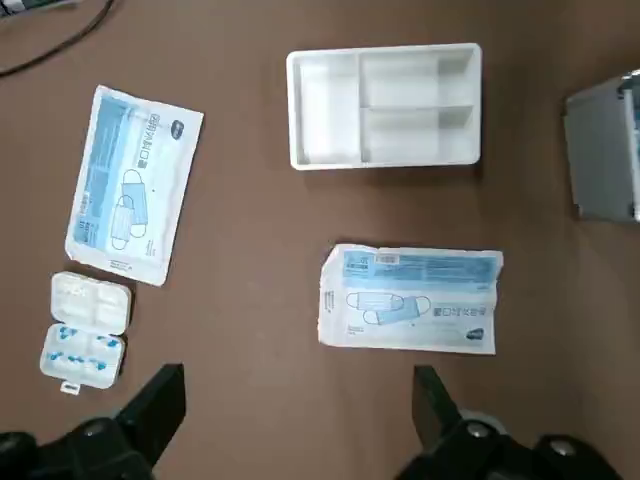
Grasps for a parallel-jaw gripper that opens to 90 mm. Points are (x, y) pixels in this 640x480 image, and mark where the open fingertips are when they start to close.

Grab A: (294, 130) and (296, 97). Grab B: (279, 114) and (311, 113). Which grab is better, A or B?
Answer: B

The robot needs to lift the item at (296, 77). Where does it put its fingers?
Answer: [[380, 45], [381, 70]]

